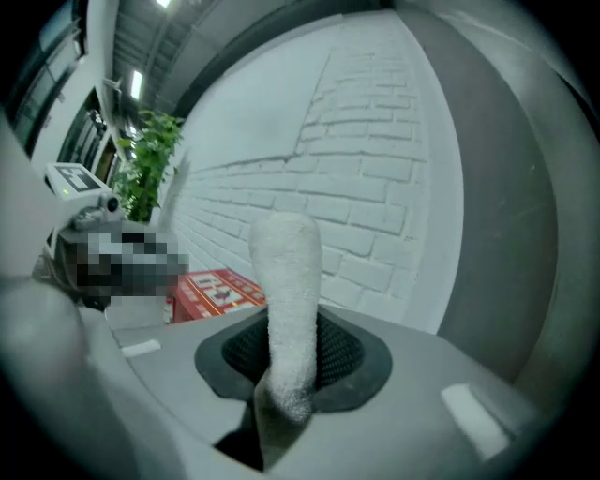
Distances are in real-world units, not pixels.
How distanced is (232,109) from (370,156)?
1.034 m

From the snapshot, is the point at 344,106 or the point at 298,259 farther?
the point at 344,106

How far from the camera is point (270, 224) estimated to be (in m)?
0.103

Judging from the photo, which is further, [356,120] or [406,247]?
[356,120]

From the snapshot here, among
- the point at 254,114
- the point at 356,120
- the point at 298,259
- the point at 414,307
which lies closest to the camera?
the point at 298,259

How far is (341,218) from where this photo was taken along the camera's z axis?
1.101 feet

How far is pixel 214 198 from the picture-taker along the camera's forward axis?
2.114 ft

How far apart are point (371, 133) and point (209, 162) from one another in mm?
890

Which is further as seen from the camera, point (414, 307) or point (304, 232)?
point (414, 307)

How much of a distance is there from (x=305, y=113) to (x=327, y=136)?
6.46 inches

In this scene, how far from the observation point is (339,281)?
318 mm

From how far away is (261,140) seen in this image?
1.707 ft

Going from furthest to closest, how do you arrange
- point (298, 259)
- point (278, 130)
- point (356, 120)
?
point (278, 130) > point (356, 120) > point (298, 259)

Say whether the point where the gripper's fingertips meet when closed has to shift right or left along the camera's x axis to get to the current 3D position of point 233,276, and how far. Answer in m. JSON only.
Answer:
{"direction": "left", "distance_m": 0.175}

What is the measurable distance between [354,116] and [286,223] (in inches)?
18.20

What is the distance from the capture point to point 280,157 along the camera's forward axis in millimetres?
457

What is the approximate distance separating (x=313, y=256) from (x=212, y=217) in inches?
27.24

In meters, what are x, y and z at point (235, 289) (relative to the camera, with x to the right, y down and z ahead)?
(-0.147, 0.127, 0.304)

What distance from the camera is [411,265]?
9.74 inches

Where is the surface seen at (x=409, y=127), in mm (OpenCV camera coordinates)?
(294, -288, 264)

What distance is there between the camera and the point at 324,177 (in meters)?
0.370

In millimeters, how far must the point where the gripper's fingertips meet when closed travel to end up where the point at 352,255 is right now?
244

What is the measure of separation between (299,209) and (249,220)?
201 millimetres

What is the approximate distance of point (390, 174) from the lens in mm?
287

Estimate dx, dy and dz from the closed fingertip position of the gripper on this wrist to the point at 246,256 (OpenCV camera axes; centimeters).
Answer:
(-17.7, 2.2, 37.0)

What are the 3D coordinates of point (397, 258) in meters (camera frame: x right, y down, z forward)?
(0.211, 0.049, 0.264)

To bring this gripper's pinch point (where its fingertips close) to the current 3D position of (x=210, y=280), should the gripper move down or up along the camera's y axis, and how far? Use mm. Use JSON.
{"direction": "down", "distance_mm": 59}
